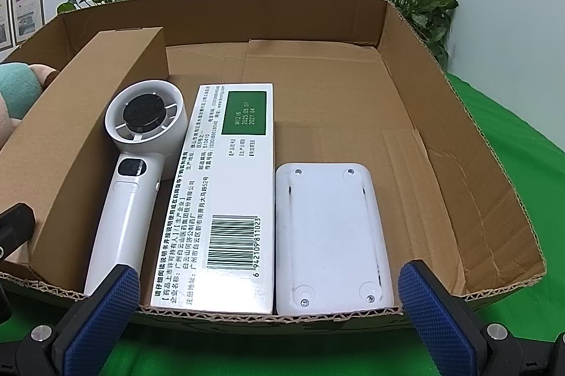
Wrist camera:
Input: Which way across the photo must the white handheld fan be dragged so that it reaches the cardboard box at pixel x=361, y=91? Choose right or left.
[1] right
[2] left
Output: [1] right
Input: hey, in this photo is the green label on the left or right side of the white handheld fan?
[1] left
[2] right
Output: [2] right
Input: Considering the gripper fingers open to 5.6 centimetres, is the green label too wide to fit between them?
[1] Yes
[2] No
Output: [2] No
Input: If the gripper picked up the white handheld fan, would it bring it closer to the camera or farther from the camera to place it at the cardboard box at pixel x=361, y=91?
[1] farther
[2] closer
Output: [1] farther
